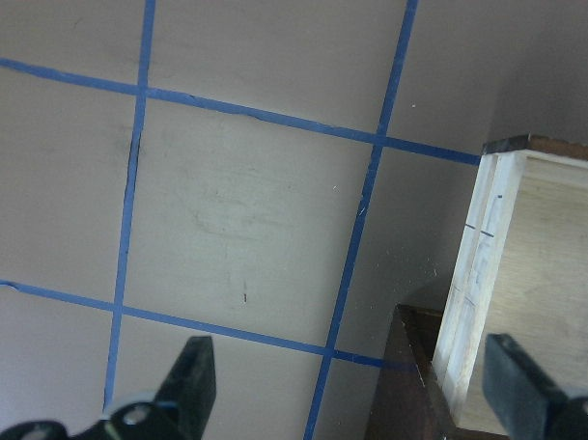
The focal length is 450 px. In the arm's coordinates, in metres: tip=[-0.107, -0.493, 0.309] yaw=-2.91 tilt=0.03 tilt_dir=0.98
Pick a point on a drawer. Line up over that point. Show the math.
Drawer: at (521, 290)
Where the gripper would land: (342, 200)
Error right in the picture ≈ 0.131 m
Error up in the picture ≈ -0.047 m
Picture right, in the arm's axes = (cos(yaw), sin(yaw)) = (cos(-2.91), sin(-2.91)) = (-0.973, -0.230)
Picture up, in the arm's axes = (-sin(yaw), cos(yaw)) = (0.230, -0.973)
Move = error right * picture right + error up * picture up = 0.131 * (-0.973, -0.230) + (-0.047) * (0.230, -0.973) = (-0.138, 0.016) m
New position = tip + move = (-0.107, -0.493) + (-0.138, 0.016) = (-0.245, -0.477) m
Distance to move = sqrt((-0.138)^2 + 0.016^2) = 0.139 m
Lined up to begin with (within 0.02 m)? 0.139 >= 0.02, so no
